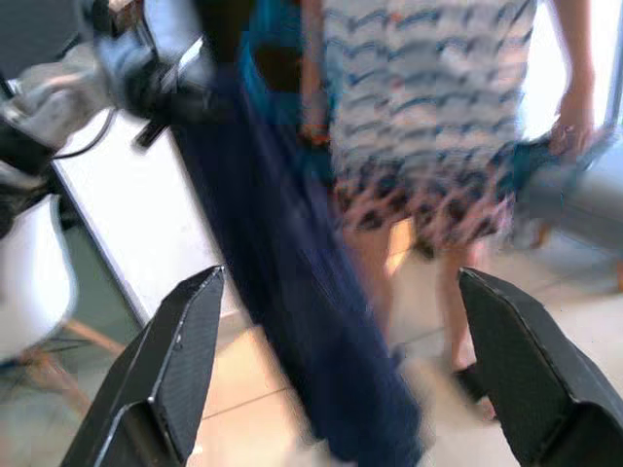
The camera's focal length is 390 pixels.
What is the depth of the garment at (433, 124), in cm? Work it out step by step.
Real size ≈ 34.1 cm
Endpoints: (332, 124), (517, 124)
Size in the image = 517 - 332 = 185 px
Distance from the camera = focal length · real size / size in the image = 390 · 34.1 / 185 = 71.9 cm
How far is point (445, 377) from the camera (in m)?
1.081
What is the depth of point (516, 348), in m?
0.081
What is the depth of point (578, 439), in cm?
6.7
